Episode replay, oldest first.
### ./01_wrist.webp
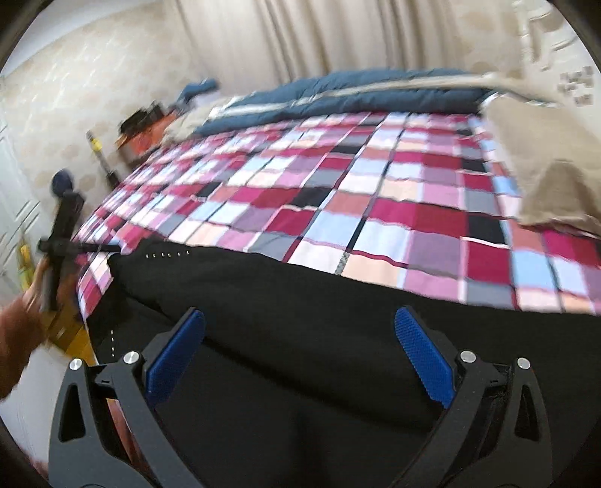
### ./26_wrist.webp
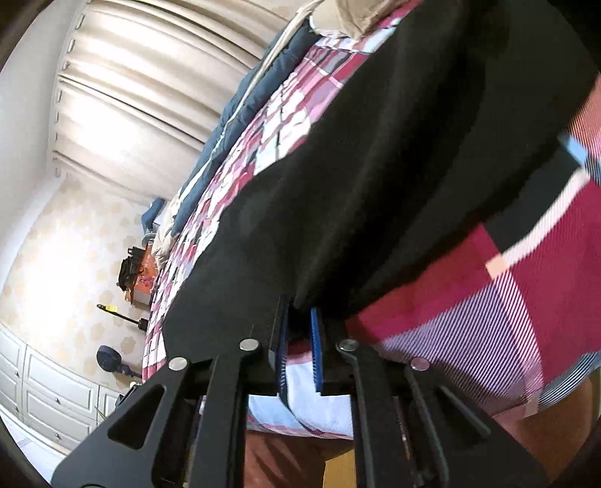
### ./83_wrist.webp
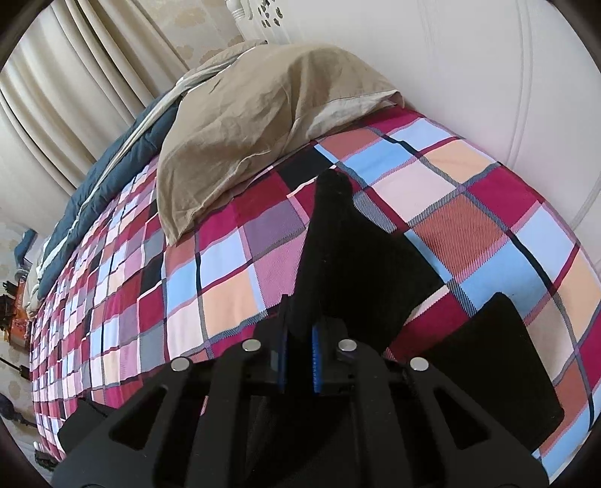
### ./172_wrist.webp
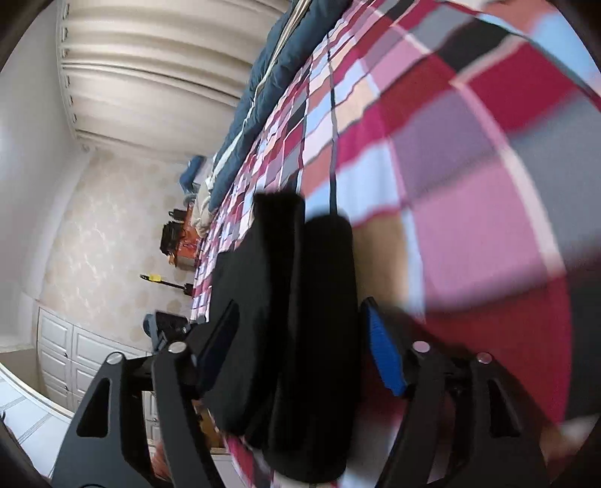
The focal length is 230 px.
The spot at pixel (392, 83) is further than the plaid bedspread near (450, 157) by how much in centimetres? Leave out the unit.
5.9

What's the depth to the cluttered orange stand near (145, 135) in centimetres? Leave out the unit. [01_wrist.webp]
141.2

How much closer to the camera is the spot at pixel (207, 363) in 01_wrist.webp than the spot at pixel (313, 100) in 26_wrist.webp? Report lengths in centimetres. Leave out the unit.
11.8

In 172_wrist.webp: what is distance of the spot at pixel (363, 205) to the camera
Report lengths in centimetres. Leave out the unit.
15.6

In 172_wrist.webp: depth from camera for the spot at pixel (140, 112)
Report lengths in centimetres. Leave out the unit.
132.8

